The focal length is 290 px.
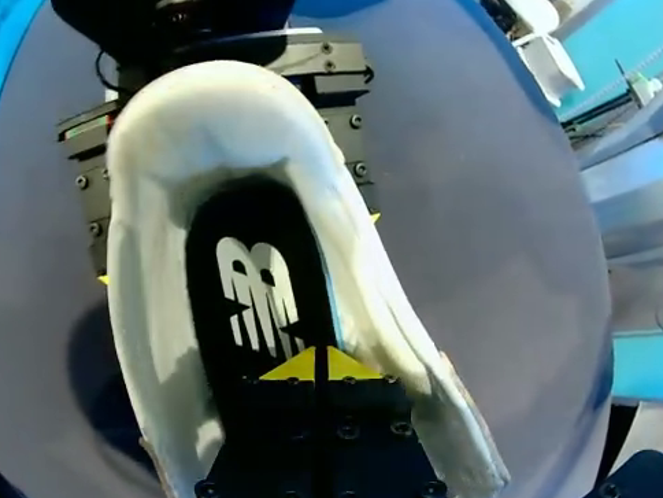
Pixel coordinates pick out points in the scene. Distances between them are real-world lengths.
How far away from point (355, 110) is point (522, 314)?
20.8 centimetres

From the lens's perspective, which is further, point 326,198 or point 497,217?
point 497,217

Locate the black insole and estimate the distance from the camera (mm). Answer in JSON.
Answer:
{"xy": [252, 292], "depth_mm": 112}

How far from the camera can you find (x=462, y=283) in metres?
0.186

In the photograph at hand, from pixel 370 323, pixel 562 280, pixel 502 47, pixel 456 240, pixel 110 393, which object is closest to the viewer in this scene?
pixel 370 323

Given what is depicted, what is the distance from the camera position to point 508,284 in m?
0.199

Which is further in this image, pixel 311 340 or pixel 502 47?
pixel 502 47

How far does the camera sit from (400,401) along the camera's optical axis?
75 mm

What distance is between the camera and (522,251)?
8.23 inches

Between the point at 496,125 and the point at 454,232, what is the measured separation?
134mm

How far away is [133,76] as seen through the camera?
2.99 inches

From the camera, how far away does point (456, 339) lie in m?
0.178

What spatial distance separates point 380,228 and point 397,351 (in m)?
0.097

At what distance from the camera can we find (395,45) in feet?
0.689

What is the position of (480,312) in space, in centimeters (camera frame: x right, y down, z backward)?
(10.7, 4.6, -18.7)

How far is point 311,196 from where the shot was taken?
7.7 centimetres

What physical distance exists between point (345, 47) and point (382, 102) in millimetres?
112

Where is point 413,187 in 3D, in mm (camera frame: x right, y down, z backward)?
(55, -41, -186)
